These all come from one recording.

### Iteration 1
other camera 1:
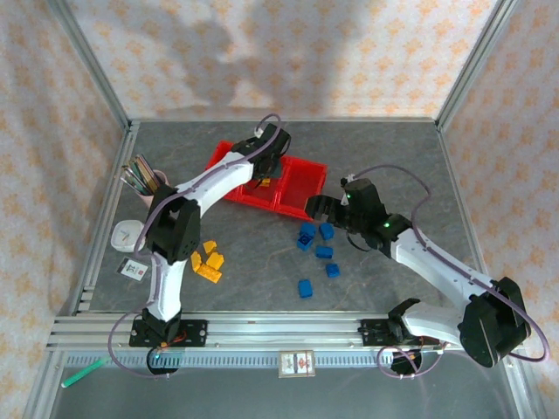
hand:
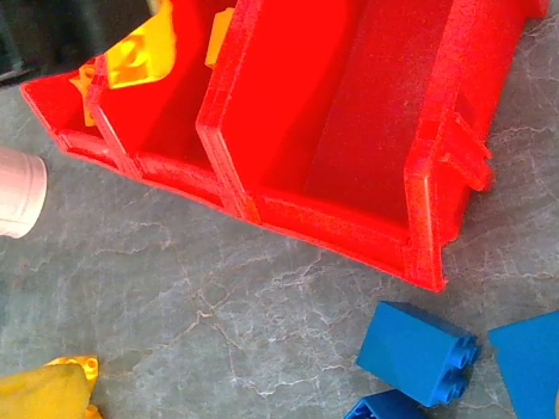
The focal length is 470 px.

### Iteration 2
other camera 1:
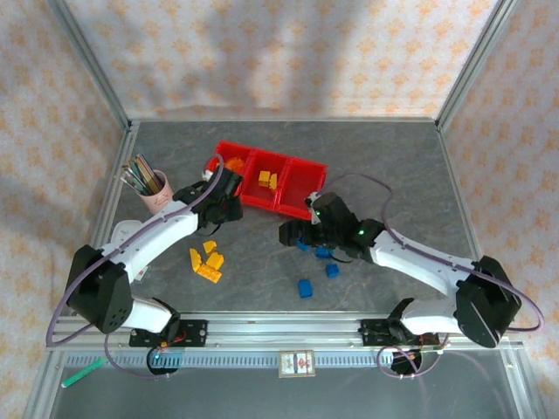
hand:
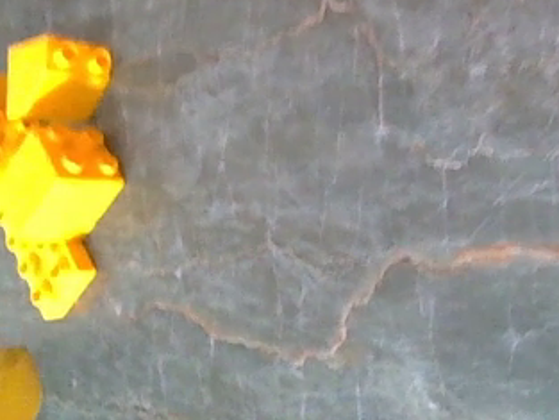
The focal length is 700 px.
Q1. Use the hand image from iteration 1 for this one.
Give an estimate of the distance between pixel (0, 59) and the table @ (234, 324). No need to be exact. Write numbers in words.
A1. Eight inches.

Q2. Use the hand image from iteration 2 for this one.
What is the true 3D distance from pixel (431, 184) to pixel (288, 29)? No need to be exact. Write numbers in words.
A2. Three inches.

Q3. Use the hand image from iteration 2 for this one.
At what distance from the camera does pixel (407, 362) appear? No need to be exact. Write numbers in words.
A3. Nine inches.

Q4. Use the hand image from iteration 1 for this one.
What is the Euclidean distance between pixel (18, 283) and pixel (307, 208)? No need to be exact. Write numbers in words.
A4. Sixteen inches.

